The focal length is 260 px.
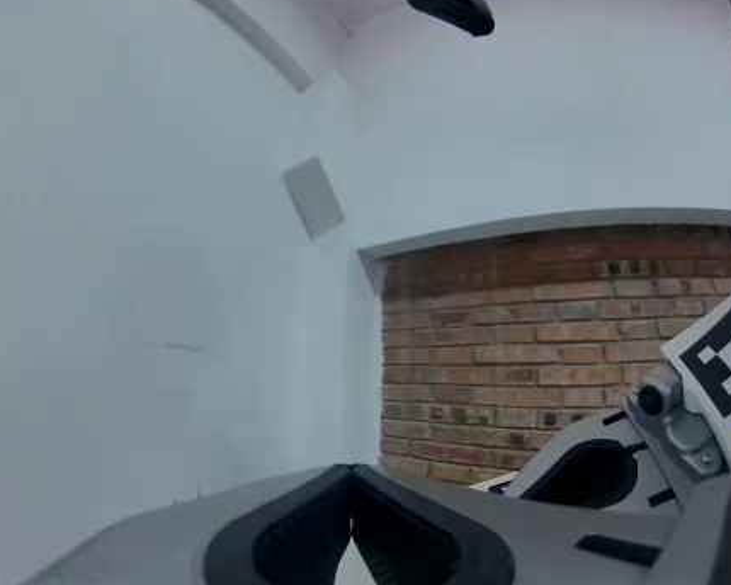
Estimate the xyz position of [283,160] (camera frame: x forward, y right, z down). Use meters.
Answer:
(0.809, -0.265, -0.448)

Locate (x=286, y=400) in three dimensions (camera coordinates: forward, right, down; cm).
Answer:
(65.3, -22.2, 30.0)

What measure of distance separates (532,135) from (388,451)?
1.09 m

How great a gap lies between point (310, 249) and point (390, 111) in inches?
25.46

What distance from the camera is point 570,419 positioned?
0.54 meters

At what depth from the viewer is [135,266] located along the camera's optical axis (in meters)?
0.38

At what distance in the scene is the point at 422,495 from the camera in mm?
69

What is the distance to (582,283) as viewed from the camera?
0.63m

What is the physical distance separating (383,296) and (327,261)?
24.2cm

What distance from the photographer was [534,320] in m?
0.67

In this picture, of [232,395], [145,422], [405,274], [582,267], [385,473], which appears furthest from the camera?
[405,274]

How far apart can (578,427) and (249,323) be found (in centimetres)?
64.0

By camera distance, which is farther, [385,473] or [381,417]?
[381,417]

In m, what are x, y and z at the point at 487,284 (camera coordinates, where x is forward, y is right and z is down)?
(0.764, 0.373, -0.031)

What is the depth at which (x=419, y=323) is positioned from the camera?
0.83 meters

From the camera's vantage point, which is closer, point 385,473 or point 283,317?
point 385,473

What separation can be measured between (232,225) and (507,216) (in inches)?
27.92

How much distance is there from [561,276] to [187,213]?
3.217 ft

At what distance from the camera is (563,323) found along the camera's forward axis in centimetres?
62.9

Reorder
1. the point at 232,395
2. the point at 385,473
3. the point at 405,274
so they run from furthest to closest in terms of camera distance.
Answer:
1. the point at 405,274
2. the point at 232,395
3. the point at 385,473

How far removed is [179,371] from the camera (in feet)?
1.38

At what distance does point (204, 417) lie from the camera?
44.1 cm

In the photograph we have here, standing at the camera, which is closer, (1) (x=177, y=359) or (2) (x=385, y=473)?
(2) (x=385, y=473)
